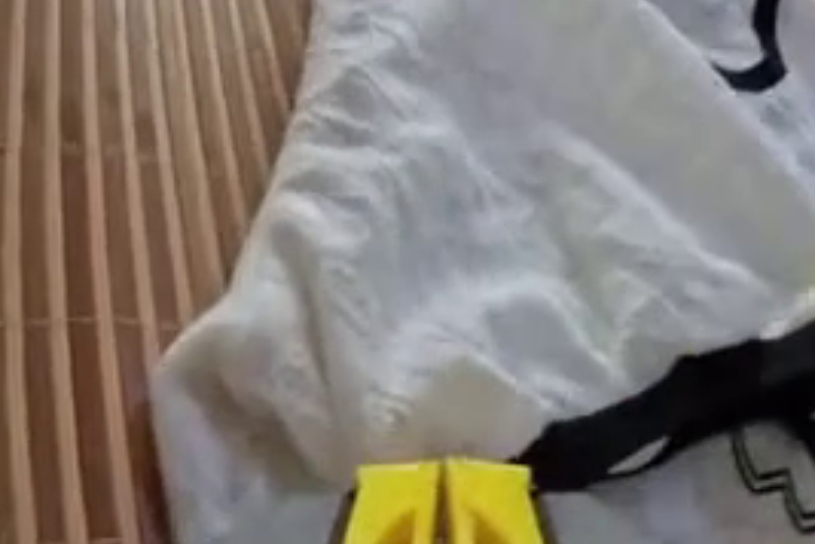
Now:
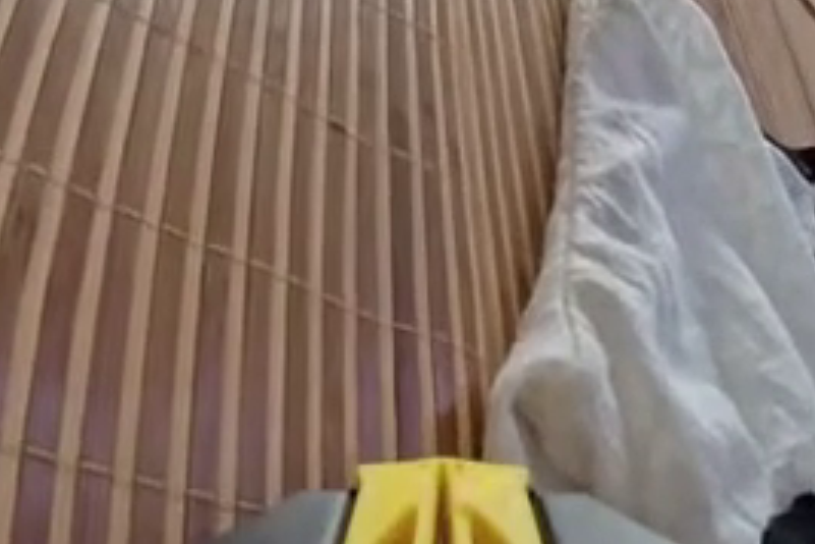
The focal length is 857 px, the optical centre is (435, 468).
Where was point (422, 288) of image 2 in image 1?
[102, 299]
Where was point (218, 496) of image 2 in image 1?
out of view
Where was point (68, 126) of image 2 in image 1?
out of view
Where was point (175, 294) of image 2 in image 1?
out of view
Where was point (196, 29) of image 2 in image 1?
out of view
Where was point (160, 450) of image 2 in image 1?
out of view
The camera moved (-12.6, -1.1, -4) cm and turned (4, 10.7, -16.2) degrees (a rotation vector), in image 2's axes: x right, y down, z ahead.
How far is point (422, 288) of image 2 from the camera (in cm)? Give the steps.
Same point in image 1: (102, 299)
Lens distortion: too large to triangulate
Depth ≈ 27.1 cm
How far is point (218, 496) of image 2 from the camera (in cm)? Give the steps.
Same point in image 1: out of view, so can't triangulate
Depth ≈ 19.4 cm
